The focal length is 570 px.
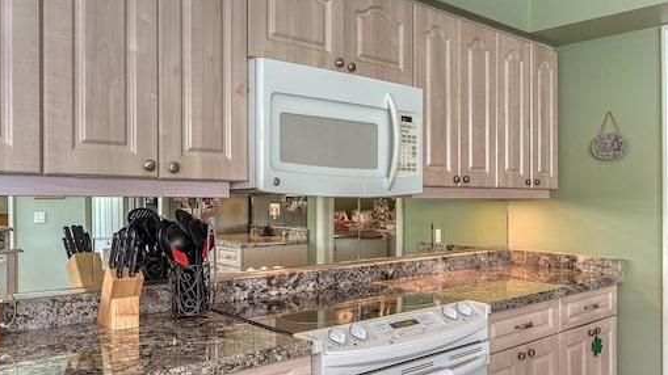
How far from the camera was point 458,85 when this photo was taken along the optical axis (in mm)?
2511

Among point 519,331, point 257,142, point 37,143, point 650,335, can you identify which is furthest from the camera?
point 650,335

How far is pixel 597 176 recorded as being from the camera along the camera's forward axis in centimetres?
291

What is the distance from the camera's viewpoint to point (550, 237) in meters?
3.10

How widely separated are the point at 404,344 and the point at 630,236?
1.66 meters

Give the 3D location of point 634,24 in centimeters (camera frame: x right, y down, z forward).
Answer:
(143, -78, 270)

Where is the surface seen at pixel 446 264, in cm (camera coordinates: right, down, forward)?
(57, 39, 287)

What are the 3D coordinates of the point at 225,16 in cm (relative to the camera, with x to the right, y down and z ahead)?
(-34, -53, 178)

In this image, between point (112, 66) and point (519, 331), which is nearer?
point (112, 66)

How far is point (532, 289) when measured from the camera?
240cm

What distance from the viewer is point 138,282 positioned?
169cm

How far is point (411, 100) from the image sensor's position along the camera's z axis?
2.23 meters

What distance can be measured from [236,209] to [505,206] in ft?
5.86

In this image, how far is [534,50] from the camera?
2896mm

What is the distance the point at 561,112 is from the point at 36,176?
8.42 feet

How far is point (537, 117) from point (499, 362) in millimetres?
1328

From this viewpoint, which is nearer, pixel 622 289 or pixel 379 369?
pixel 379 369

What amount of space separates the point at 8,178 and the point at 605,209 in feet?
8.60

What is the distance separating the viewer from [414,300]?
6.96 feet

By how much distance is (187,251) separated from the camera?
5.86 ft

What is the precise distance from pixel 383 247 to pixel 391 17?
1021mm

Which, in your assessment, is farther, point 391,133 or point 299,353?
point 391,133

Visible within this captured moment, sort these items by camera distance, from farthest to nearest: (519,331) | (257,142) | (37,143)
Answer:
(519,331)
(257,142)
(37,143)
